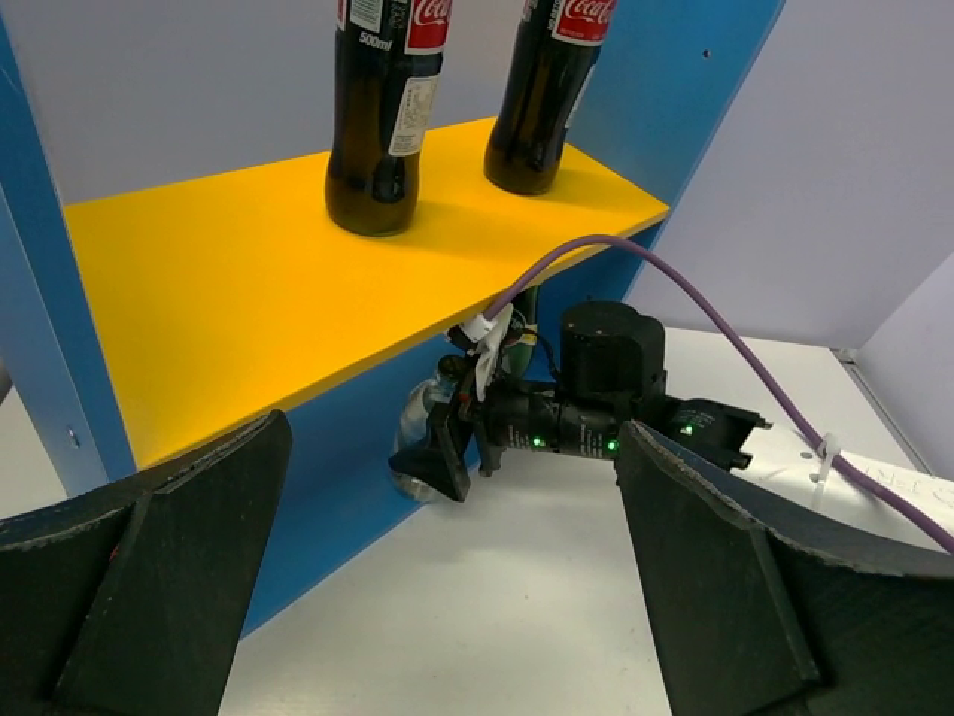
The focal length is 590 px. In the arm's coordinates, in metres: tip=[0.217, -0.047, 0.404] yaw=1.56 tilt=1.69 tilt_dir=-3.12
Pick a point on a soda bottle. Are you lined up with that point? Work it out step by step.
Soda bottle: at (389, 41)
Going straight down, the gripper lands at: (382, 623)
Offset right in the image ≈ -0.049 m
Offset up in the image ≈ 0.253 m
Image right, in the arm's axes = (cos(yaw), sin(yaw)) = (cos(1.56), sin(1.56)) = (0.011, 1.000)
Image up, in the arm's axes = (-sin(yaw), cos(yaw)) = (-1.000, 0.011)
Move = offset right · image right + offset up · image up = -0.049 · (0.011, 1.000) + 0.253 · (-1.000, 0.011) = (-0.254, -0.046) m
Goal = tip + move = (0.217, -0.047) + (-0.254, -0.046) = (-0.037, -0.093) m
Distance to move = √((-0.254)² + (-0.046)²) = 0.258 m
Lined up (within 0.02 m)? 0.258 ≥ 0.02, so no
